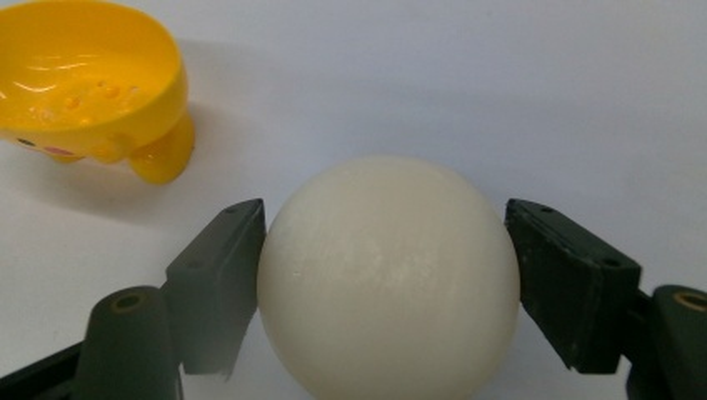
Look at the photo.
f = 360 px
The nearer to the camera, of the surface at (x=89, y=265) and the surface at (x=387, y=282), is the surface at (x=387, y=282).
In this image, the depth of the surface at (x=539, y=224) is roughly 82 millimeters.
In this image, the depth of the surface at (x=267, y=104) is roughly 205 millimeters.
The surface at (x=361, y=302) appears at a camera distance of 70 millimeters.
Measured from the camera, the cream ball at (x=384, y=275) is 71 millimeters away.
